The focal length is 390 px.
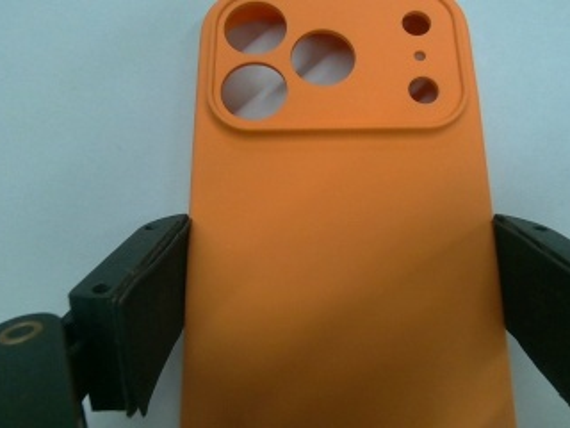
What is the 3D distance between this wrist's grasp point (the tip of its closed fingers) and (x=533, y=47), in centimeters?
8.3

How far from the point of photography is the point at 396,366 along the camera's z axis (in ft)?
0.25

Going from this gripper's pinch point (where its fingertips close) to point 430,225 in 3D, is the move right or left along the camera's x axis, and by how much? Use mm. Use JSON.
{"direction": "right", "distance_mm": 18}

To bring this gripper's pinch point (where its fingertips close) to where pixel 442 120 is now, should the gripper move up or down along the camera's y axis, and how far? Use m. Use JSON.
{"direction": "up", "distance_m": 0.027}

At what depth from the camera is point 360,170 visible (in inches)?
3.36

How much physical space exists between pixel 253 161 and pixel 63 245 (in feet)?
0.20

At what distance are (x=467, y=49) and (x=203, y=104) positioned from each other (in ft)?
0.21

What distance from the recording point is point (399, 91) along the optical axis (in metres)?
0.09

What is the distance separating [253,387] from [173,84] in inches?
3.42

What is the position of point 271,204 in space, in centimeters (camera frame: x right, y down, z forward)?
(-0.3, -0.2, 8.5)

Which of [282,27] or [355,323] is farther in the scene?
[282,27]

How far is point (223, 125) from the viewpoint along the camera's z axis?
8.8cm

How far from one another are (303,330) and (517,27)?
0.11 metres

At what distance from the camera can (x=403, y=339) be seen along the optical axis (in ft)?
0.26

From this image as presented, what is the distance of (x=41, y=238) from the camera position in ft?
0.35

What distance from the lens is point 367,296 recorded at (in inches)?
3.16

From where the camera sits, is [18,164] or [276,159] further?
[18,164]

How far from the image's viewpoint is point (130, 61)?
0.12 meters

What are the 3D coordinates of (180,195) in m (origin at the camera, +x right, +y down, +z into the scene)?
(-0.029, -0.005, 0.108)

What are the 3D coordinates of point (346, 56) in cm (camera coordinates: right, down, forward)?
(1.6, -4.2, 10.1)

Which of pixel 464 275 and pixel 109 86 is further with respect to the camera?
pixel 109 86

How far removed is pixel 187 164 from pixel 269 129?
0.03m

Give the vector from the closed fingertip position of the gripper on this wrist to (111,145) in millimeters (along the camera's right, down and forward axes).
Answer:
(-64, -26, 0)

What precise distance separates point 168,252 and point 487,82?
0.330 ft

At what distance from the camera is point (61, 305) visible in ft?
0.34
